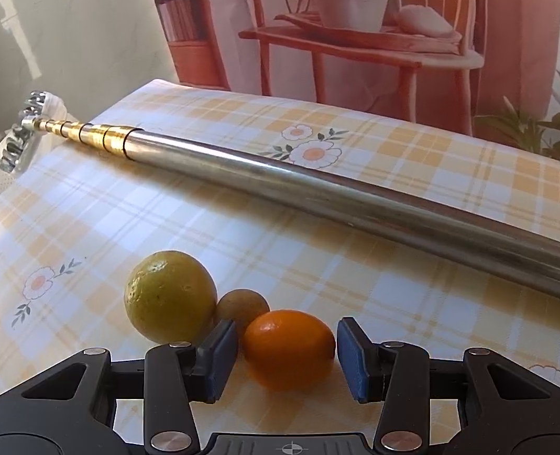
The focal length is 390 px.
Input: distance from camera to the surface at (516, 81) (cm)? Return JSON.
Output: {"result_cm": 47.4}
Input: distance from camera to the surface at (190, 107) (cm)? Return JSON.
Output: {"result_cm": 41.2}
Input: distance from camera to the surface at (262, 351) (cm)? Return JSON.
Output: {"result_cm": 14.0}
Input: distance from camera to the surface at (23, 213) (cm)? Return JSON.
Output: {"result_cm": 32.4}
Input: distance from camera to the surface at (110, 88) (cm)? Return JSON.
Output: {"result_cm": 115.9}
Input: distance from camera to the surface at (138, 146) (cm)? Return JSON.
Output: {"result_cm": 32.0}
